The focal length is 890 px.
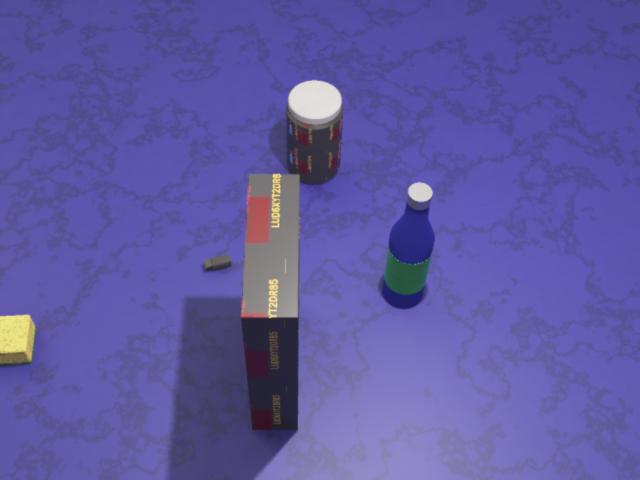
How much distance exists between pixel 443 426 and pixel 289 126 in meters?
0.488

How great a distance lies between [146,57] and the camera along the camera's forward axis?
1567mm

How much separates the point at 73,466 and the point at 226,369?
0.232 metres

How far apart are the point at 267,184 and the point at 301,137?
0.986 ft

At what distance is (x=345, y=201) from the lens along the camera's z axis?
4.559 feet

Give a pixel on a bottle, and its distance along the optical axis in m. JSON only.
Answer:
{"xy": [409, 251], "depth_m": 1.163}

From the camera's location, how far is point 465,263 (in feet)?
4.351

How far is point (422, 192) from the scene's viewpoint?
3.631 feet

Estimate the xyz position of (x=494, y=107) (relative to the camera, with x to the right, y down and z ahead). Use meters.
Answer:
(0.296, -0.225, 1.514)

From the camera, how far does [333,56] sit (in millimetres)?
1578

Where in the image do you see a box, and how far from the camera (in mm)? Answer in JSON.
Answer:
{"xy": [272, 300], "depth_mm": 944}

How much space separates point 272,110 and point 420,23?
346 millimetres

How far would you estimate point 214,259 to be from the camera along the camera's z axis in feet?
4.268

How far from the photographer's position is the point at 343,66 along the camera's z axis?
5.132ft

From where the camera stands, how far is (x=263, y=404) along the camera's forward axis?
110.3 centimetres

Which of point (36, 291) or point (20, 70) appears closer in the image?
point (36, 291)

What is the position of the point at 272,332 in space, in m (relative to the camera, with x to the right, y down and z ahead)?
(-0.051, 0.099, 0.957)

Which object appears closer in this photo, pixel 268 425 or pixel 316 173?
pixel 268 425

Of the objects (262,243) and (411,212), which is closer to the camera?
(262,243)
